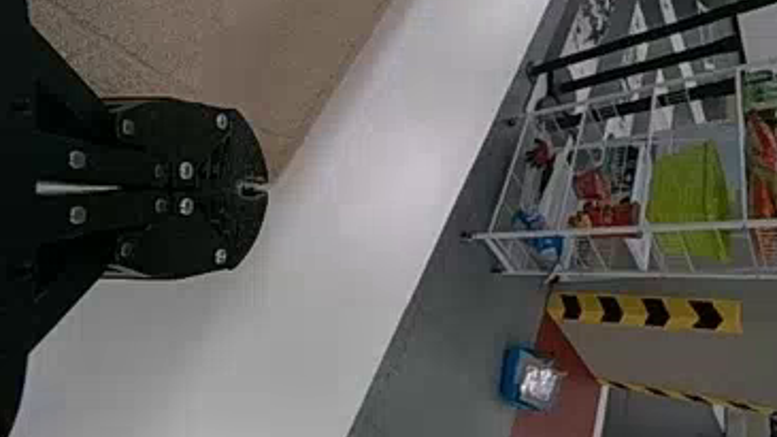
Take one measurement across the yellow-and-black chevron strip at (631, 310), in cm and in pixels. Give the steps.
True size ≈ 80.3 cm
Endpoints: (547, 306), (739, 317)
Size in the image = √((739 − 547)² + (317 − 306)²) = 192 px
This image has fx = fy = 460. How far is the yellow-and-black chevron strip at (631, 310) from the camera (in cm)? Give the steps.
Depth = focal length × true size / size in the image = 460 × 80.3 / 192 = 192.4 cm
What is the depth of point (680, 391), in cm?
233.0
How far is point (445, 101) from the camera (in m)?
0.480
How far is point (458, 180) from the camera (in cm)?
47.5
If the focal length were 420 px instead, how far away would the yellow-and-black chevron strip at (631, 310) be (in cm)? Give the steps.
Depth = focal length × true size / size in the image = 420 × 80.3 / 192 = 175.7 cm
